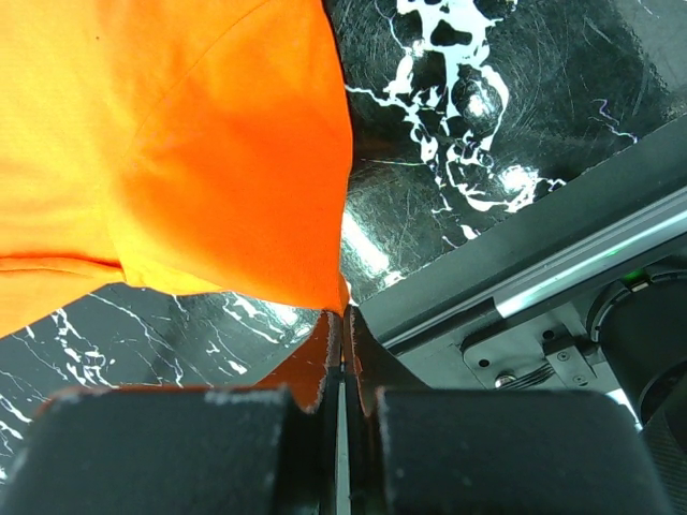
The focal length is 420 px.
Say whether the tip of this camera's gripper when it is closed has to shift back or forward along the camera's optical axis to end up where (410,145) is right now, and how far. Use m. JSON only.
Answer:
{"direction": "forward", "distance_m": 0.060}

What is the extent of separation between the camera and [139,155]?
0.227 meters

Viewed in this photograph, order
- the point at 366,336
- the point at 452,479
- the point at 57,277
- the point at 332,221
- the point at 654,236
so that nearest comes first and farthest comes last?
the point at 452,479
the point at 366,336
the point at 332,221
the point at 654,236
the point at 57,277

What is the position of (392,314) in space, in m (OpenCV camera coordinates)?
(0.028, 0.033, 0.262)

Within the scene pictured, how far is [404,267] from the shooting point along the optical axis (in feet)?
0.794

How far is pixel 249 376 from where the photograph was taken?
0.307m

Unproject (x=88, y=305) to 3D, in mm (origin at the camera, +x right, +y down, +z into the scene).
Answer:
(-190, 32, 305)

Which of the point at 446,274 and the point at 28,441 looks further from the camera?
the point at 446,274

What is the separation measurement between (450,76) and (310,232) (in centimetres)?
9.6

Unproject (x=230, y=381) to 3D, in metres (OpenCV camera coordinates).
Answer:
(-0.088, 0.089, 0.314)

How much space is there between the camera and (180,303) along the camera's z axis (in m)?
0.287

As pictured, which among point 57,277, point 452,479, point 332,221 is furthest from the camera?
point 57,277

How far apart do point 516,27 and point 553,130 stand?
48 mm

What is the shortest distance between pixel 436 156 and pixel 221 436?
0.648 ft

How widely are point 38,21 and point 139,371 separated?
9.43 inches

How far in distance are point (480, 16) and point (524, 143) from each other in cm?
5.9

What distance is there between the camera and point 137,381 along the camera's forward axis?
33.4cm

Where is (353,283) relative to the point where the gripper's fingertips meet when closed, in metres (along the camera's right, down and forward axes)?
(0.005, -0.006, 0.104)

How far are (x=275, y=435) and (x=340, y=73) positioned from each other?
195mm

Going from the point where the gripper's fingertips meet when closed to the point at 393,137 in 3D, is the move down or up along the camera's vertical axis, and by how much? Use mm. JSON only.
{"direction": "up", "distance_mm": 81}

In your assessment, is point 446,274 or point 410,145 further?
point 446,274

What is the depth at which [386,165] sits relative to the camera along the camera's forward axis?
0.217 metres

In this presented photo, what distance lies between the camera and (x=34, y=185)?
25.0 cm

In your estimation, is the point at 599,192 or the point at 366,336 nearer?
the point at 366,336

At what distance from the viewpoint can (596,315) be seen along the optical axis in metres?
0.218

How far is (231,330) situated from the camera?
0.290 meters

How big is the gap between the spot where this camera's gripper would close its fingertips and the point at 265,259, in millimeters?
56
